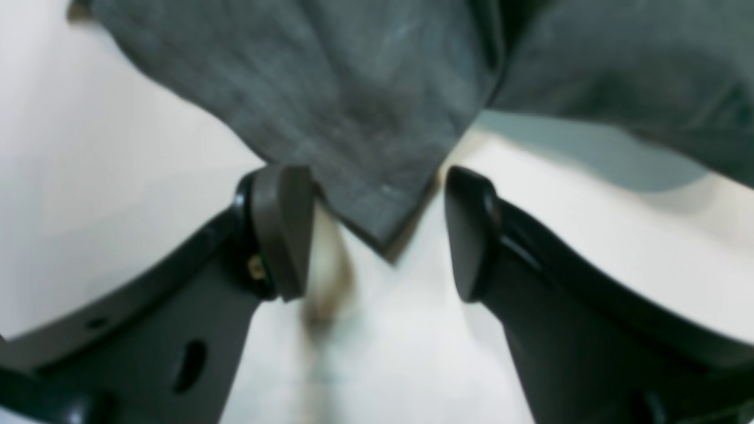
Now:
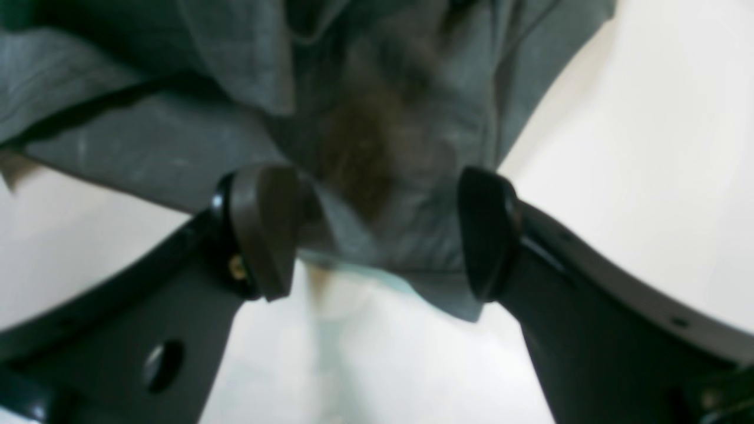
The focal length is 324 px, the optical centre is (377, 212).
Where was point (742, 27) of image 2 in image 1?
out of view
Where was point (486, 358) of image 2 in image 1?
[720, 288]
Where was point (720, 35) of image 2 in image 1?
out of view
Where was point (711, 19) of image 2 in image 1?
out of view
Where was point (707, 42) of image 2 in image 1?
out of view
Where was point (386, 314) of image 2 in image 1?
[614, 227]
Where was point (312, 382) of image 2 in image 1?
hidden
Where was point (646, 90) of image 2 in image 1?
out of view
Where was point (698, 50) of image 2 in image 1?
out of view
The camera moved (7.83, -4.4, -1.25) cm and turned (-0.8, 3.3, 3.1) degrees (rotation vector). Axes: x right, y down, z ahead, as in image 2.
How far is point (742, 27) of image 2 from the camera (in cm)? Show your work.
Same point in image 1: out of view, so can't triangulate
Depth by eye ~ 13.4 cm
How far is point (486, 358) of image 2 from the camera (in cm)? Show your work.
Same point in image 1: (720, 288)
Lens distortion: small
With the camera's turn undone = (720, 288) rotated by (0.8, -3.3, -3.1) degrees = (685, 262)
Disparity in x = 685 - 486 = 199 px
Pixels from centre = 685 - 377 = 308 px
Depth = (focal length * move right - pixels from centre * move ahead) / disparity = (324 * 7.83 - 308 * (-1.25)) / 199 = (2536.92 - (-385)) / 199 = 2921.92 / 199 = 14.7 cm
